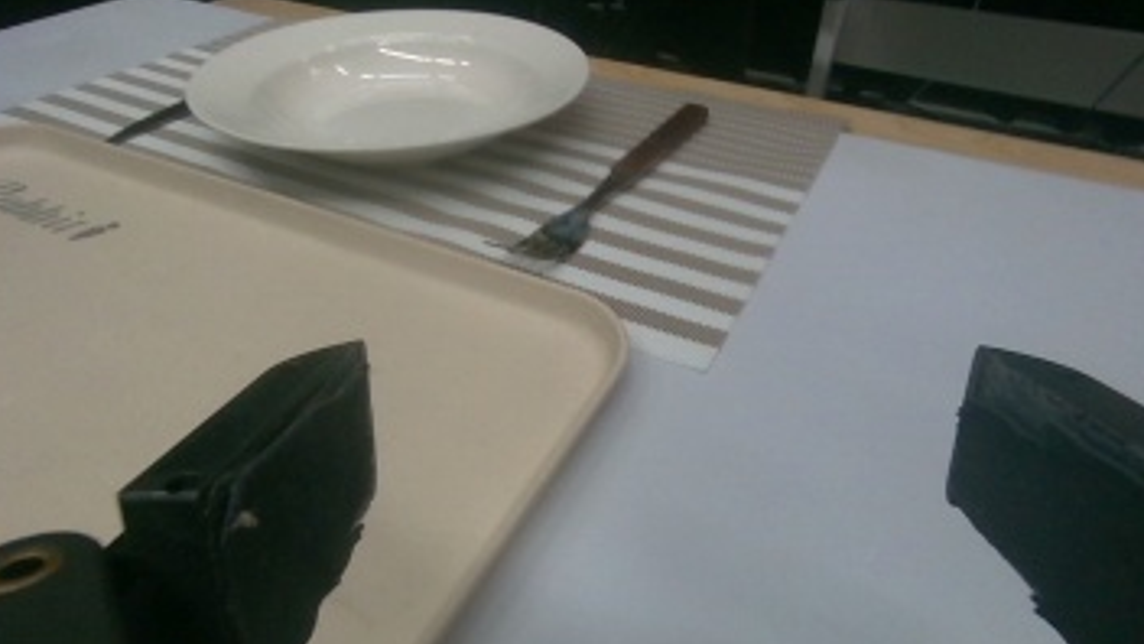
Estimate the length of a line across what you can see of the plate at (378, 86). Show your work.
Real span ≈ 20.5 cm
Opposite edges: (190, 86), (583, 86)
Span in pixels = 583 - 190 = 393 px
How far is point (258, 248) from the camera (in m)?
0.306
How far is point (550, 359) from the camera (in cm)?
25.5
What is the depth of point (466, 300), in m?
0.281
